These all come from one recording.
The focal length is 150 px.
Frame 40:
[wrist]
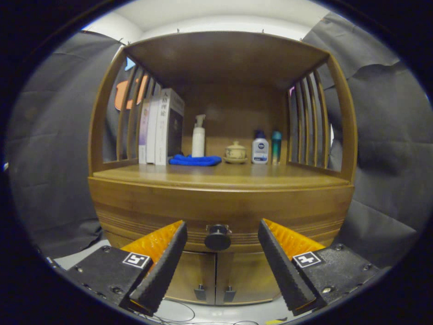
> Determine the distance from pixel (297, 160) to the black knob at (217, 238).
approx. 44cm
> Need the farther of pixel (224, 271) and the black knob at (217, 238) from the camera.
pixel (224, 271)
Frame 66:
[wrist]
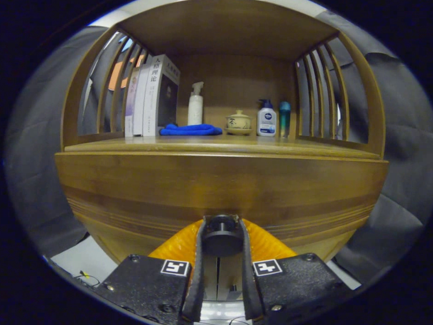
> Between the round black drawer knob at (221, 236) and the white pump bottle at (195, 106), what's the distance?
approx. 42cm
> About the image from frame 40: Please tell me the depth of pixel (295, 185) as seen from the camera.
approx. 21cm
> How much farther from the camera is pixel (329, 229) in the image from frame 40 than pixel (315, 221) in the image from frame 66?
6cm
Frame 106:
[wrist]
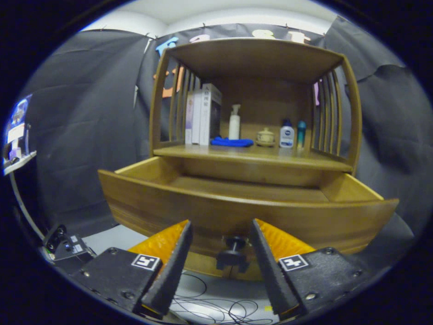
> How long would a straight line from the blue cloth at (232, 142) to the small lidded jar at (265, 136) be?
approx. 14cm
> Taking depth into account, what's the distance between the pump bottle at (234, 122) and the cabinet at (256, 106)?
approx. 14cm
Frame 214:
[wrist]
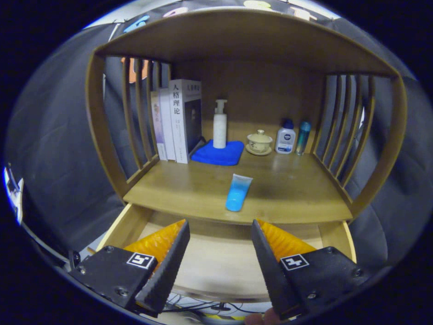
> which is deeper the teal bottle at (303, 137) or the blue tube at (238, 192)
the teal bottle
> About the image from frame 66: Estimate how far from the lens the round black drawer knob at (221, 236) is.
approx. 10cm
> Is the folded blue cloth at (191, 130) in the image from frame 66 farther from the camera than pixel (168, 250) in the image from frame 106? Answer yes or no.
yes
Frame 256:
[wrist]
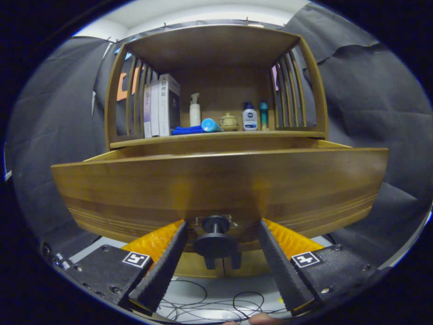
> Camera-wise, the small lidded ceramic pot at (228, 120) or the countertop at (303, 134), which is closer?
the countertop
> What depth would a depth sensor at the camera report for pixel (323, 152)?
approx. 11cm
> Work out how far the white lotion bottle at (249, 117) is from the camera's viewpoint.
approx. 58cm
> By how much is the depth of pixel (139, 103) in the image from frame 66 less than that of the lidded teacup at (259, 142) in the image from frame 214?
12cm
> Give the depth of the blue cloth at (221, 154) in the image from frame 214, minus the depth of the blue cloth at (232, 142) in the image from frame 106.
-9cm
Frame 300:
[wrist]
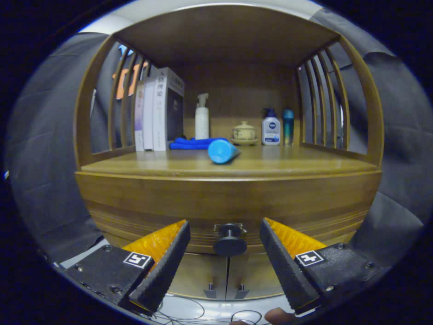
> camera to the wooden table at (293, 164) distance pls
approx. 18cm
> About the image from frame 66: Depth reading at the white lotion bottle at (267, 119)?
approx. 43cm
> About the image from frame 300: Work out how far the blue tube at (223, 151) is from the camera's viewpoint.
approx. 19cm
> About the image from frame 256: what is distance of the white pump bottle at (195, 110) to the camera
approx. 57cm
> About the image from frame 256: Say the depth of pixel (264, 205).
approx. 13cm
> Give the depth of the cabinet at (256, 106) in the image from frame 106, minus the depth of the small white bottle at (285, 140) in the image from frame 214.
15cm
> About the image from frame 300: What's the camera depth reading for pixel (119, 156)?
approx. 29cm
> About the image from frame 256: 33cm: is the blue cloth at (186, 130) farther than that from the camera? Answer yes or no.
yes
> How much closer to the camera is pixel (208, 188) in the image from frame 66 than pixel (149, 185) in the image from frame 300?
3cm
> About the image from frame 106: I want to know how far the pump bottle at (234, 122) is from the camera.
approx. 61cm
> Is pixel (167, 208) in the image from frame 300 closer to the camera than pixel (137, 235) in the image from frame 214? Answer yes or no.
yes
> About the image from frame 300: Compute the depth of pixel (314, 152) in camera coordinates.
approx. 31cm
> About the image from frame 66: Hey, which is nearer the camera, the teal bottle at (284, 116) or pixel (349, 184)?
pixel (349, 184)
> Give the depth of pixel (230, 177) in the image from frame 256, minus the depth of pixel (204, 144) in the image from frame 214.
-40cm
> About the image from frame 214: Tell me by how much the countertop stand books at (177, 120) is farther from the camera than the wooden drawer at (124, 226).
approx. 11cm
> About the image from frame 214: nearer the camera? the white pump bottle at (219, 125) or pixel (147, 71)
pixel (147, 71)
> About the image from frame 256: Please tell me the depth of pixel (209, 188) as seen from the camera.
approx. 12cm
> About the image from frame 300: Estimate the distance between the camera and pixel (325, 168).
approx. 15cm
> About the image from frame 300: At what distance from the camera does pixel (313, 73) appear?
approx. 30cm
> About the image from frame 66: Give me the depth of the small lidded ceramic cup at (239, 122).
approx. 40cm
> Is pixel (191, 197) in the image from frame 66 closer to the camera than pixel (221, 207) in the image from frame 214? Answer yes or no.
yes
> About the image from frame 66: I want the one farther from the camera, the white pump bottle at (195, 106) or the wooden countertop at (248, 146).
the white pump bottle
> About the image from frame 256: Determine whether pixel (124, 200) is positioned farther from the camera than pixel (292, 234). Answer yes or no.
yes
